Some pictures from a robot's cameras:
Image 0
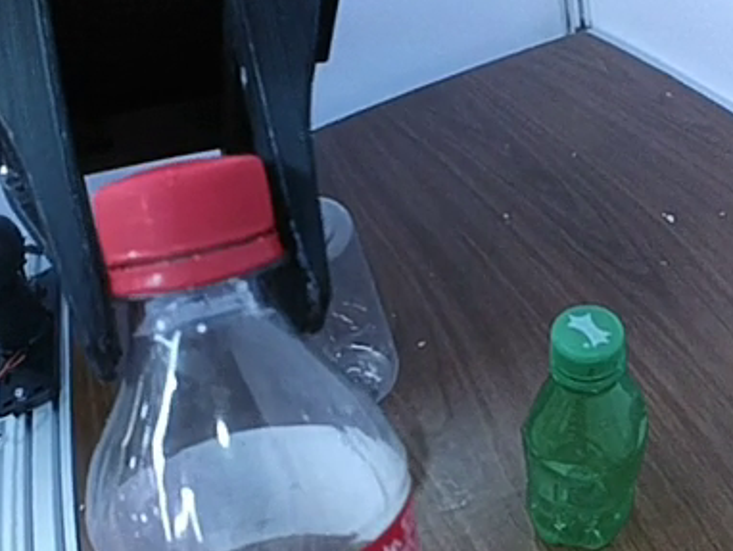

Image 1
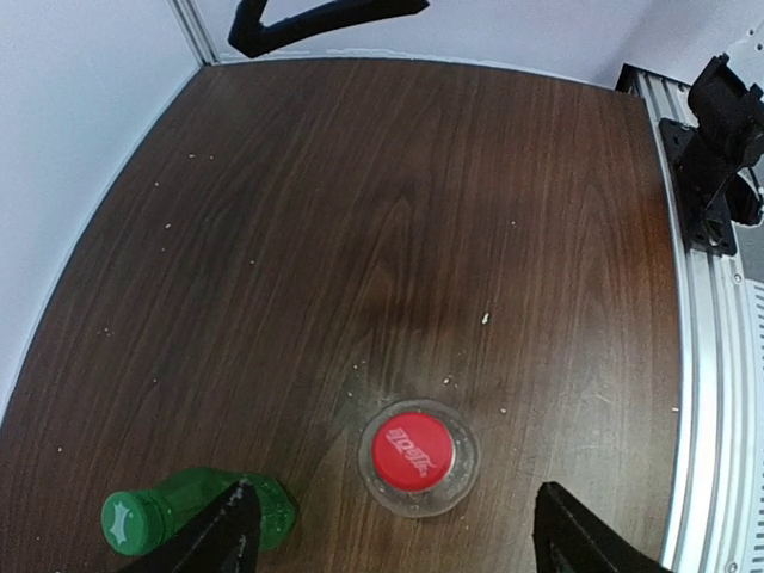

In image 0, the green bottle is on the right.
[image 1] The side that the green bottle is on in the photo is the left.
